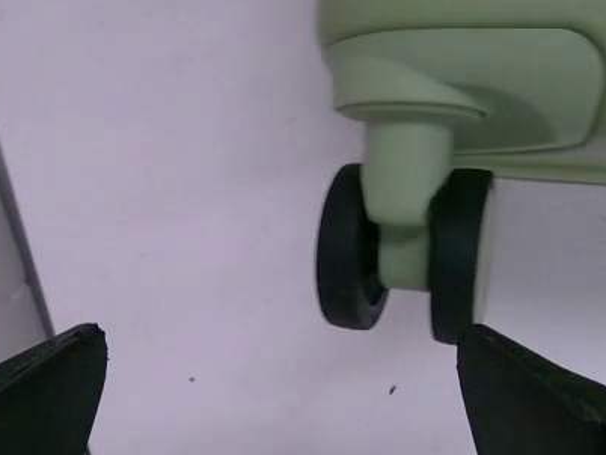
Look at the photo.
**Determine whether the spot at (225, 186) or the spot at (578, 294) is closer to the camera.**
spot at (578, 294)

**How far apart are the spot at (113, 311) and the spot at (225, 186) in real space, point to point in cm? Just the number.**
13.9

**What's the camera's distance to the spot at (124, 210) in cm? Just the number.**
45.6

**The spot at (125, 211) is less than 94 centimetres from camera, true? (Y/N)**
Y

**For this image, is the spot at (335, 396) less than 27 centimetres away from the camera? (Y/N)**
N

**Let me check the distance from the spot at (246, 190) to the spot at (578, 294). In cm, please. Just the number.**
22.9

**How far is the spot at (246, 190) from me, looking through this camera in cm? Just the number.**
42.4

